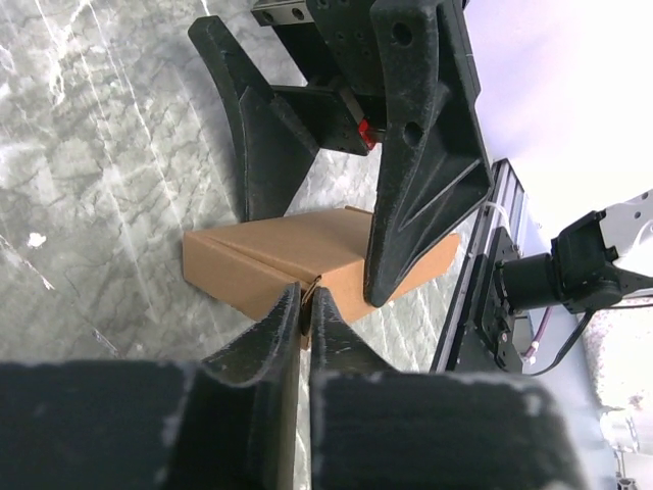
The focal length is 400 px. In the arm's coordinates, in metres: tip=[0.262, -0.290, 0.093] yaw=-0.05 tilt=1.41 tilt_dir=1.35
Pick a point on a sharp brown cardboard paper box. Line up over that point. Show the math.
Sharp brown cardboard paper box: pixel (243, 264)
Spot straight below the gripper: (200, 332)
Error right in the image ≈ -0.012 m, after correcting for the viewing angle (in raw pixels, the point is right of the landing spot)
Error up in the image ≈ 0.017 m
Image right, in the arm's axes = (cos(yaw), sin(yaw)) = (cos(-0.05), sin(-0.05)) = (0.999, -0.050)
Image up, in the arm's axes = (-sin(yaw), cos(yaw)) = (0.050, 0.999)
Move = error right · image right + error up · image up = -0.012 · (0.999, -0.050) + 0.017 · (0.050, 0.999) = (-0.011, 0.018) m
Goal = tip + move = (0.262, -0.290) + (-0.011, 0.018) = (0.251, -0.272) m
Length of the move = √((-0.011)² + 0.018²) = 0.021 m
Already lined up (within 0.02 m)? 0.021 ≥ 0.02, so no
